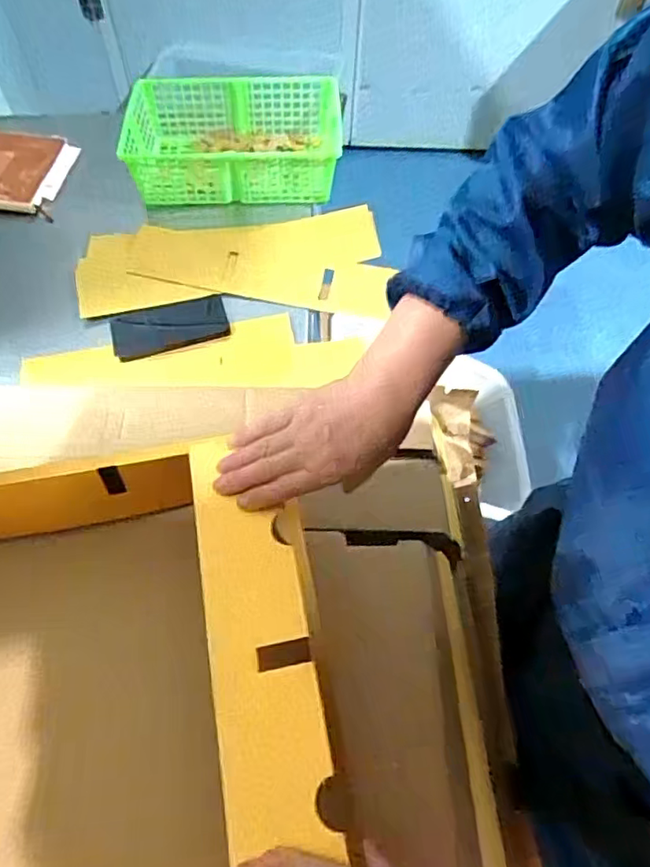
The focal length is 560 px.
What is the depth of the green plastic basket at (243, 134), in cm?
93.3
